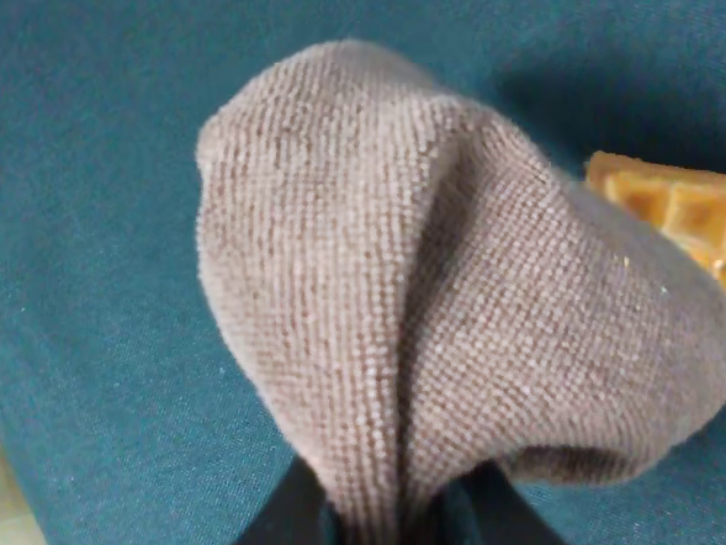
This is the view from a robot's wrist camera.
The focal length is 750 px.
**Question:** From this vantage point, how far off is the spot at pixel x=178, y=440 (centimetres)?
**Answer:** 41.3 centimetres, roughly.

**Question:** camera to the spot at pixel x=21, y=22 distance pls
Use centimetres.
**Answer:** 39.5 centimetres.

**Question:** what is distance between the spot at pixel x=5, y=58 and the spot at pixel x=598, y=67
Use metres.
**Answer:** approx 0.301 metres

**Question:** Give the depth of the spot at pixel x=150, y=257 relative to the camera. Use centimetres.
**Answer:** About 40.0 centimetres from the camera.

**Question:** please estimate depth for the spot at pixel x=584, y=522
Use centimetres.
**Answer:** Maybe 37.1 centimetres.

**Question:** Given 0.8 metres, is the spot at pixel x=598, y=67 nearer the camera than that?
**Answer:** yes

